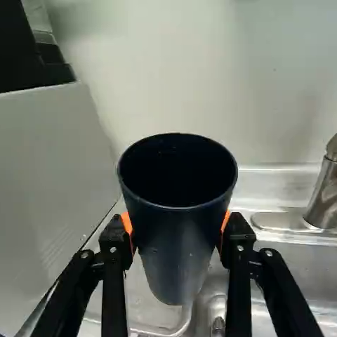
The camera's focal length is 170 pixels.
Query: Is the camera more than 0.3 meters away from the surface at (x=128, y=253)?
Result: No.
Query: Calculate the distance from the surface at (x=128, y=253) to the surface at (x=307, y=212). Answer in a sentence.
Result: Going straight from the surface at (x=128, y=253) to the surface at (x=307, y=212) covers 39.0 centimeters.
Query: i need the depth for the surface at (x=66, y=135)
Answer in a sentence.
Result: The depth of the surface at (x=66, y=135) is 32.1 centimeters.
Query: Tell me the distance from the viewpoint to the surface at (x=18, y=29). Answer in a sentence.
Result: The depth of the surface at (x=18, y=29) is 26.0 centimeters.
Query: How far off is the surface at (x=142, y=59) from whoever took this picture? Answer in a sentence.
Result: In camera coordinates, the surface at (x=142, y=59) has a depth of 38.5 centimeters.
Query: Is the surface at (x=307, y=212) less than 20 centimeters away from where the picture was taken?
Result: No.
